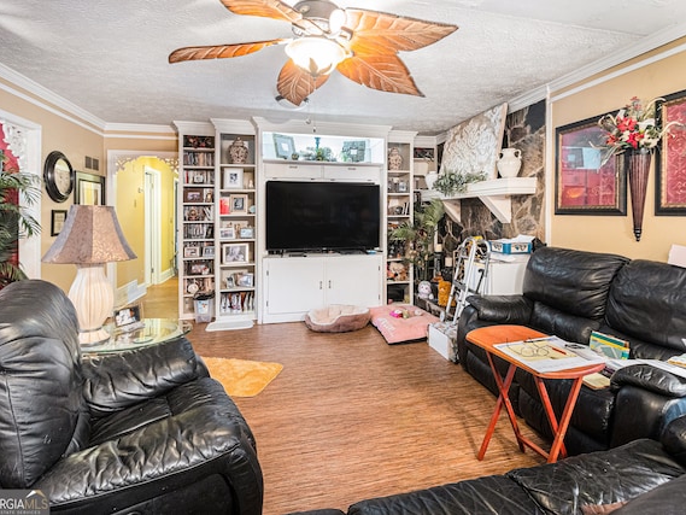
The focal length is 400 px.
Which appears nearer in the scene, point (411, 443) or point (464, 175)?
point (411, 443)

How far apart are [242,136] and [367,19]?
3914 mm

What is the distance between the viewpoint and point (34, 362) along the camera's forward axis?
4.07ft

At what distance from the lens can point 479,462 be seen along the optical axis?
2.16 metres

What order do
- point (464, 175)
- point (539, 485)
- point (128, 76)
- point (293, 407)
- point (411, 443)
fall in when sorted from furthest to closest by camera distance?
point (464, 175) > point (128, 76) > point (293, 407) > point (411, 443) > point (539, 485)

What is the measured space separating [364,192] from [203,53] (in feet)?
11.2

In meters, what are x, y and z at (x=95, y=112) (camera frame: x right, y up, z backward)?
(-2.89, 1.70, -4.78)

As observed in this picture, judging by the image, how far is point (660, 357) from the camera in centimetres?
219

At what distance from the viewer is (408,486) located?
78.6 inches

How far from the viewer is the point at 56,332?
1523 millimetres

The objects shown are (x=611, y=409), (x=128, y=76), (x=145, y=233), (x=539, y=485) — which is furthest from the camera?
(x=145, y=233)

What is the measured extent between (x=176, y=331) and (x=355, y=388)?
1.43m

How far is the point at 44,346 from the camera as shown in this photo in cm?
132

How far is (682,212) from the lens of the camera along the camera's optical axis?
2.50m

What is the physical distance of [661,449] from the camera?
1.37 metres

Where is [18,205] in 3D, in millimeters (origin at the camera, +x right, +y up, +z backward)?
(-2953, 472, -3748)

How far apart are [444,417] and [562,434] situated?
0.91 m

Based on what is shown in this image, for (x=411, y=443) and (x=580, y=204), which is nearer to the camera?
(x=411, y=443)

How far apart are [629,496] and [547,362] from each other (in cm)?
71

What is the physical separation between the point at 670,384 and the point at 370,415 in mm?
1717

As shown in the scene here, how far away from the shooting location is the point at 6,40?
2866mm

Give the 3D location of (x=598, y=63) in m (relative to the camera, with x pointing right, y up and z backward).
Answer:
(2.03, 1.54, -3.06)

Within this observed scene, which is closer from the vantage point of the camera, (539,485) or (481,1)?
(539,485)
